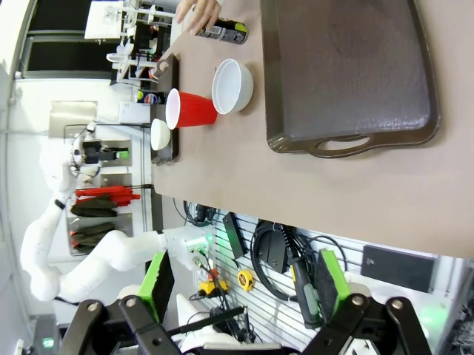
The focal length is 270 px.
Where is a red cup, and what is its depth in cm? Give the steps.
Position in the image: (188, 110)
Edge pixels: (191, 94), (191, 126)
Size in the image = 126 - 94 = 32 px
True size ≈ 7.6 cm
Distance = focal length * true size / size in the image = 270 * 7.6 / 32 = 64.1 cm
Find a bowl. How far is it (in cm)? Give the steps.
Position in the image: (160, 133)
Edge pixels: (160, 120), (160, 149)
Size in the image = 149 - 120 = 29 px
True size ≈ 10.2 cm
Distance = focal length * true size / size in the image = 270 * 10.2 / 29 = 95.0 cm
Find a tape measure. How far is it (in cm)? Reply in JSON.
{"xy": [246, 279], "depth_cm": 81.1}
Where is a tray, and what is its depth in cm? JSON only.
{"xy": [349, 77], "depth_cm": 32.9}
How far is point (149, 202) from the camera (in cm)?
449.3
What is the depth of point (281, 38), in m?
0.433
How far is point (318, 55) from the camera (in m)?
0.371
